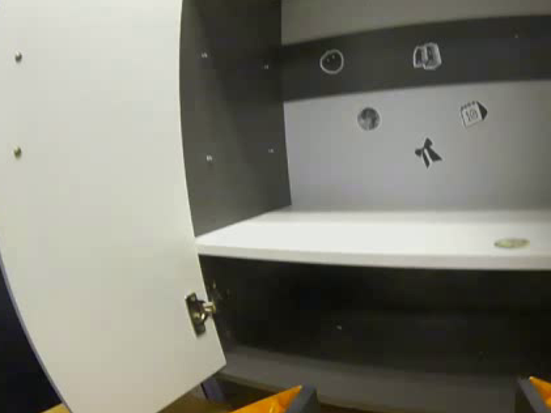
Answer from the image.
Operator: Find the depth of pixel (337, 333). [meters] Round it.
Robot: 0.63 meters
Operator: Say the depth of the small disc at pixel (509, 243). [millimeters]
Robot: 351 millimeters
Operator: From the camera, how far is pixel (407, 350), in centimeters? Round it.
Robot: 54 centimeters
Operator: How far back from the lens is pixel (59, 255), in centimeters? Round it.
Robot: 37 centimeters
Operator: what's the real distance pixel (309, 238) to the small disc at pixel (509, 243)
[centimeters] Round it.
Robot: 23 centimeters
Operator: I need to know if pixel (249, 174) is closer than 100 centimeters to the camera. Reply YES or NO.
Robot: YES
